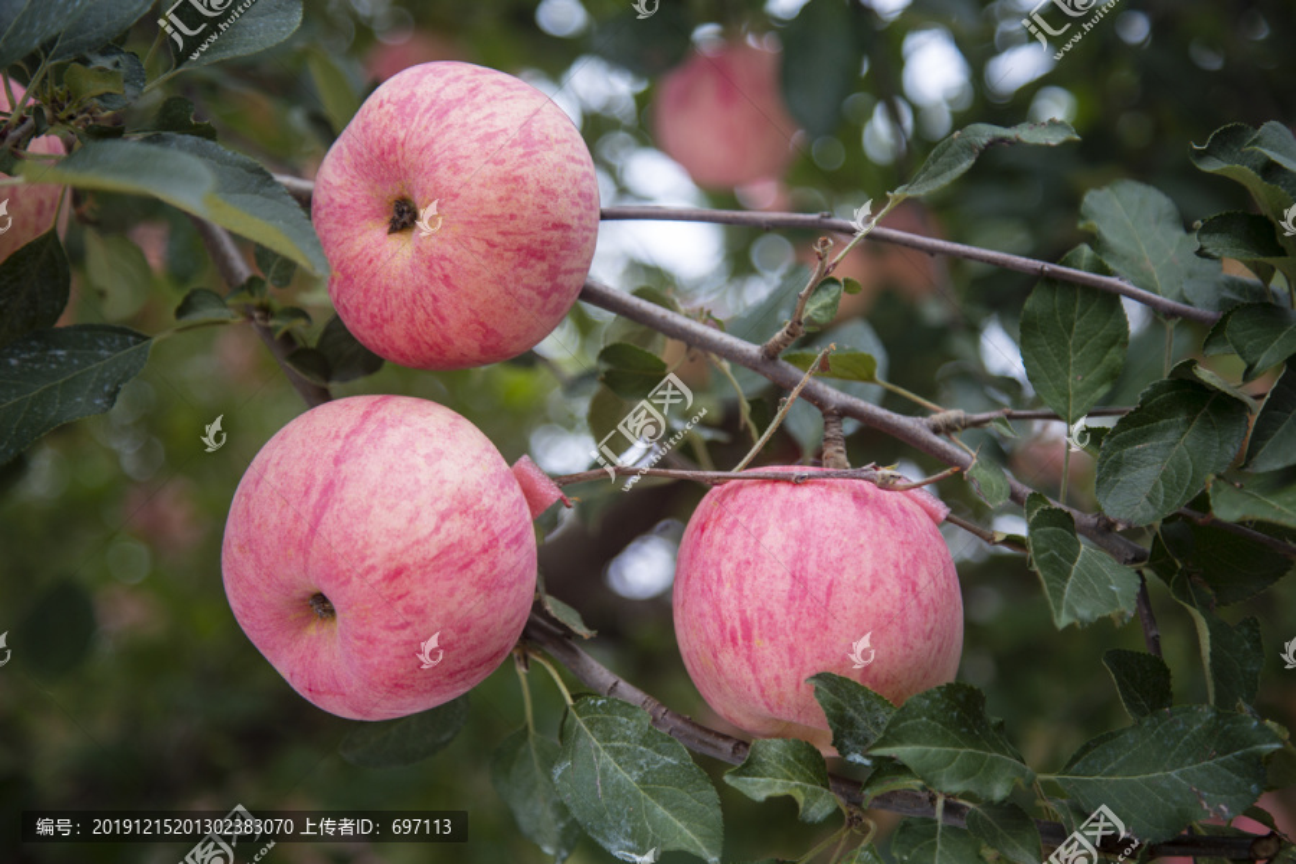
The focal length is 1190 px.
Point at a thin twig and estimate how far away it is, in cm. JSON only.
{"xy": [922, 244], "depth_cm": 36.7}
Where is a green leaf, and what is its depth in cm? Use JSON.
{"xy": [193, 187], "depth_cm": 24.0}
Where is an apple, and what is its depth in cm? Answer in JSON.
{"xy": [383, 555], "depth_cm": 30.1}
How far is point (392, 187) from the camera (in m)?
0.331
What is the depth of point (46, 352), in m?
0.348
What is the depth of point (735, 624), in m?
0.333
